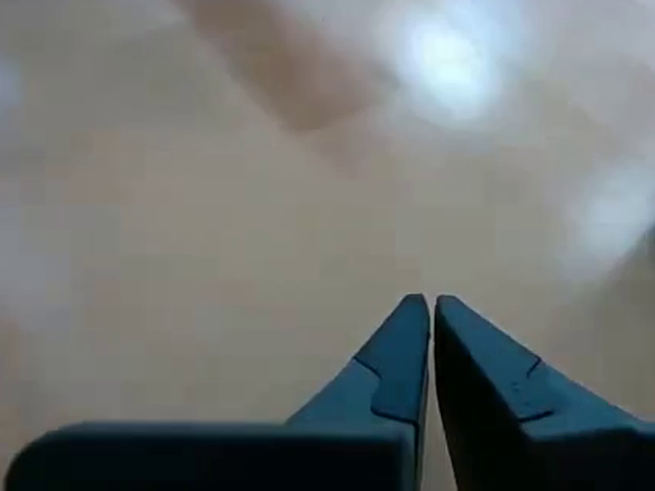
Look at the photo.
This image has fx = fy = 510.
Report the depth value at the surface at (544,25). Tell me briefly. Somewhere near 20.5 centimeters.
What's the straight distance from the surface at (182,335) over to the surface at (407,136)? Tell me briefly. About 9.1 centimeters.
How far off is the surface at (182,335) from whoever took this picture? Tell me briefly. About 12.5 centimeters.
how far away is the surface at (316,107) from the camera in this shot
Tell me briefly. Looks like 17.0 centimeters.
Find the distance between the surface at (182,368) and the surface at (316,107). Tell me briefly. Around 9.4 centimeters, point to point.
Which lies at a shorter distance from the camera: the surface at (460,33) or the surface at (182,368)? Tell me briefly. The surface at (182,368), it seems.
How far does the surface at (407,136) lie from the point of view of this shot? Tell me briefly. Maybe 16.4 centimeters.
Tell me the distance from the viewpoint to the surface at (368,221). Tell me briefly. Looks like 14.5 centimeters.
